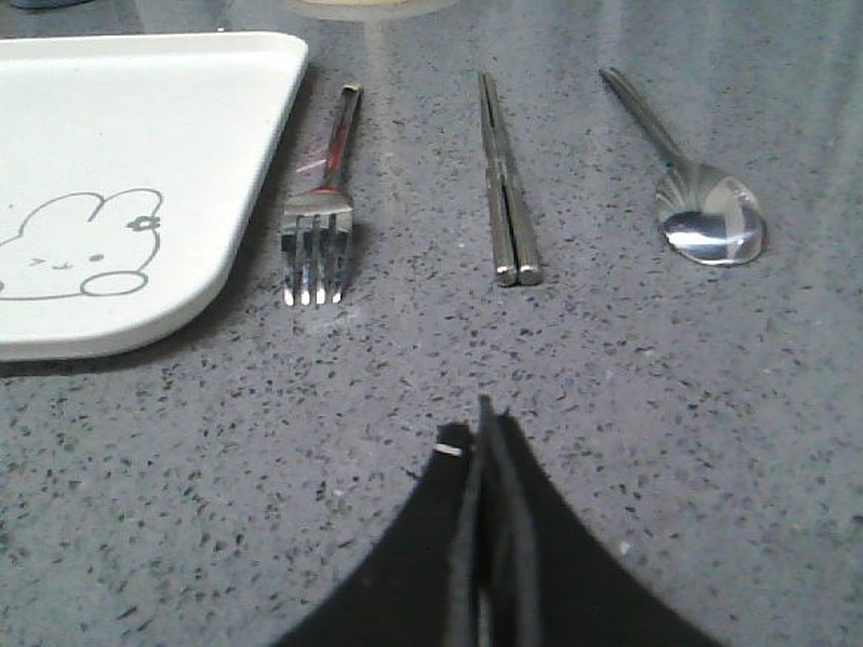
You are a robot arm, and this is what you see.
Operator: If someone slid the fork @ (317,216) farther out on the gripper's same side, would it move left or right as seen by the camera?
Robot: left
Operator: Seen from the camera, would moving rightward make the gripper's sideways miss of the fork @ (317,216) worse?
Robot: yes
